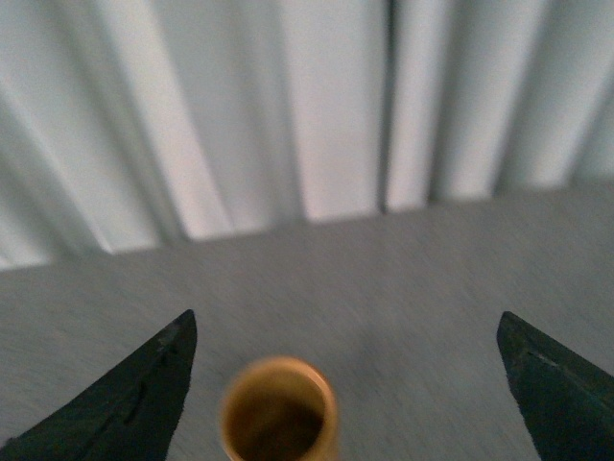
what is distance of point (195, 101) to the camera 0.44m.
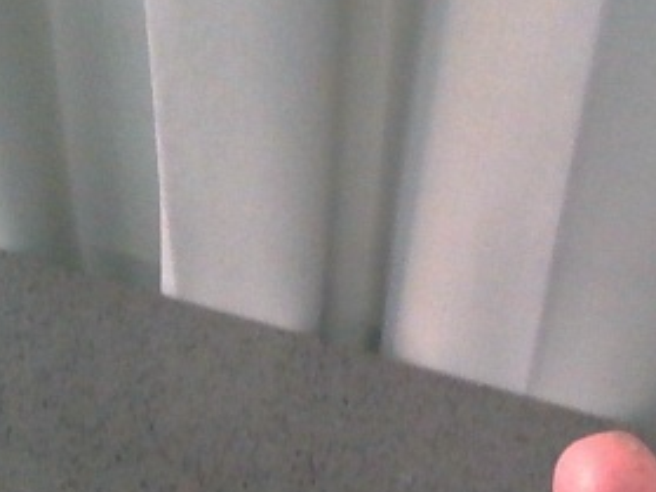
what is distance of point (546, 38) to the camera 0.35m.
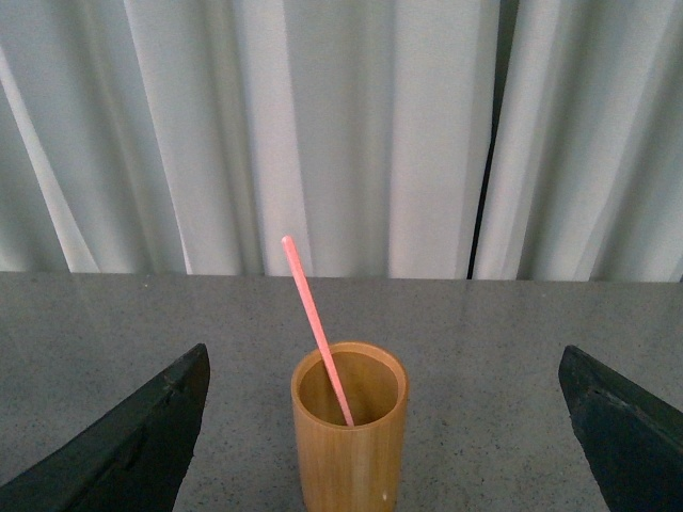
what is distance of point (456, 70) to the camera 0.49m.
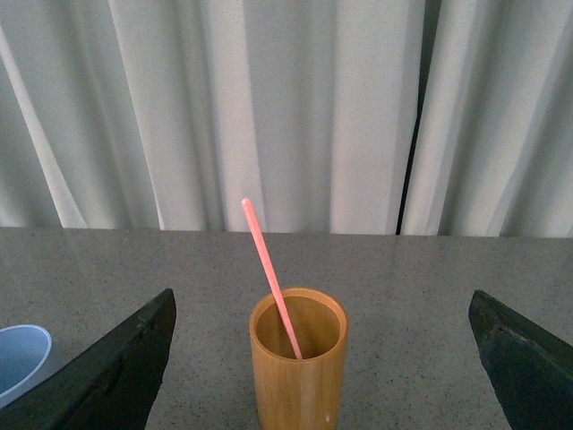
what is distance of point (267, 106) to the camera 0.53m.
